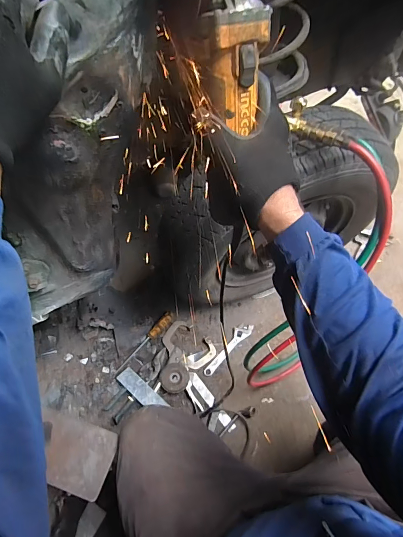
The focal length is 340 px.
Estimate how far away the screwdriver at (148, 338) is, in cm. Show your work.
Opposite edges: (171, 313), (117, 377)
True size across the line of sight ≈ 25.2 cm
Size in pixels = sqrt((171 - 117)^2 + (377 - 313)^2) = 84 px
Depth = focal length * true size / size in pixels = 340 * 25.2 / 84 = 102.0 cm
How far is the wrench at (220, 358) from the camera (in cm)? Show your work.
Opposite edges: (250, 325), (203, 374)
True size across the line of sight ≈ 20.0 cm
Size in pixels = sqrt((250 - 203)^2 + (374 - 325)^2) = 68 px
Depth = focal length * true size / size in pixels = 340 * 20.0 / 68 = 100.0 cm
